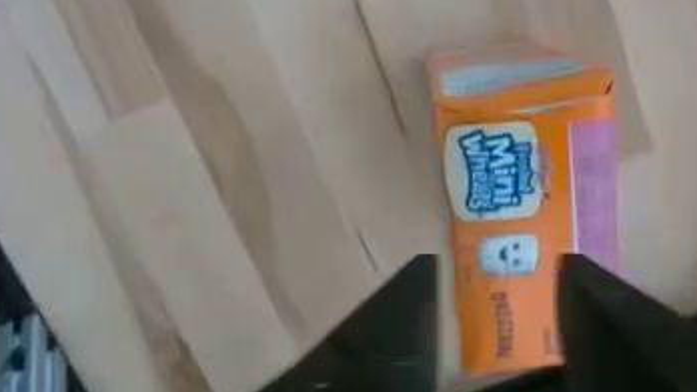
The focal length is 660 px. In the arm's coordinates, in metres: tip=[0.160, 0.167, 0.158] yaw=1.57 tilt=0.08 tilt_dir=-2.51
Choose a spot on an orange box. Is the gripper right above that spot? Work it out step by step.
Orange box: at (527, 143)
Spot straight below the gripper: (503, 201)
Offset right in the image: about 0.005 m
Offset up in the image: about 0.014 m
Image right, in the arm's axes = (cos(yaw), sin(yaw)) = (cos(1.57), sin(1.57)) = (0.001, 1.000)
Image up, in the arm's axes = (-sin(yaw), cos(yaw)) = (-1.000, 0.001)
Move = offset right * image right + offset up * image up = 0.005 * (0.001, 1.000) + 0.014 * (-1.000, 0.001) = (-0.014, 0.005) m
Goal = tip + move = (0.160, 0.167) + (-0.014, 0.005) = (0.146, 0.172) m
Distance to move = sqrt((-0.014)^2 + 0.005^2) = 0.015 m
Lined up (within 0.02 m)? 0.015 < 0.02, so yes
